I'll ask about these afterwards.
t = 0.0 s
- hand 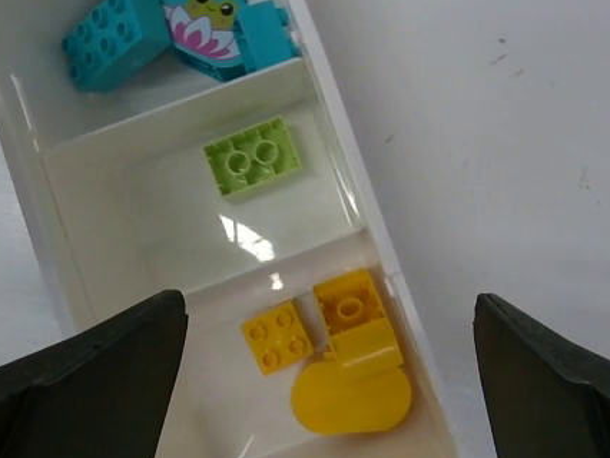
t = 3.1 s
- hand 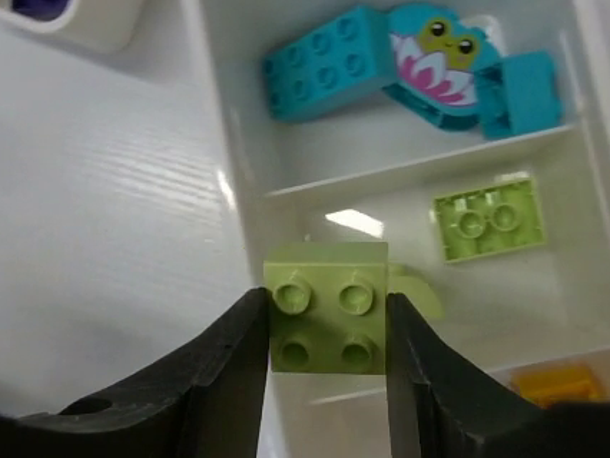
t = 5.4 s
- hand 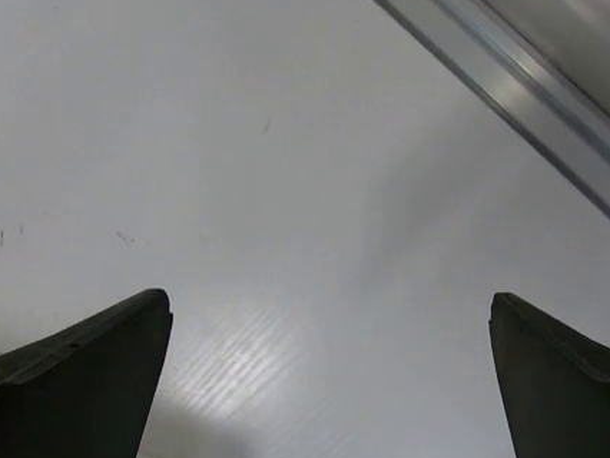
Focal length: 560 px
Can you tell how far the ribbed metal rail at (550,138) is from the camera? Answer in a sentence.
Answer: The camera is 0.363 metres from the ribbed metal rail at (550,138).
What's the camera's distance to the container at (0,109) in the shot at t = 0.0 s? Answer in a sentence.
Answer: I'd say 0.250 metres.
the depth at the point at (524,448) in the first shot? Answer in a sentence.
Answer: I'd estimate 0.103 metres.
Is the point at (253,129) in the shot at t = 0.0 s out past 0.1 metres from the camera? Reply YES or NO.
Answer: YES
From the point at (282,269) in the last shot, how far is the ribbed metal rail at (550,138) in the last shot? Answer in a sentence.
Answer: My estimate is 0.198 metres.
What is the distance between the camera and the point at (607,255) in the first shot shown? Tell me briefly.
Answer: 0.314 metres.
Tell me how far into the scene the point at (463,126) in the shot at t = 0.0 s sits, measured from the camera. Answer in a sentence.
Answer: I'd say 0.325 metres.
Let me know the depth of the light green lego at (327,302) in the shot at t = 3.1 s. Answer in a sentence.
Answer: I'd say 0.142 metres.
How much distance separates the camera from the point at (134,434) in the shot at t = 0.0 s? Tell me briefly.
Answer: 0.118 metres or so.
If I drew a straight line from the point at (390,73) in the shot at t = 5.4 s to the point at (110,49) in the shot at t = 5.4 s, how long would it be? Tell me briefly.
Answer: 0.192 metres
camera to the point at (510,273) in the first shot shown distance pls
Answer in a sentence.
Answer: I'd estimate 0.318 metres.
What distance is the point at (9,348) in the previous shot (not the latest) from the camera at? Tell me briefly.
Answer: 0.320 metres from the camera.
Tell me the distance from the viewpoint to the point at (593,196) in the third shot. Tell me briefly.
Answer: Around 0.357 metres.
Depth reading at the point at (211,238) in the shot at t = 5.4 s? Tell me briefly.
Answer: About 0.380 metres.
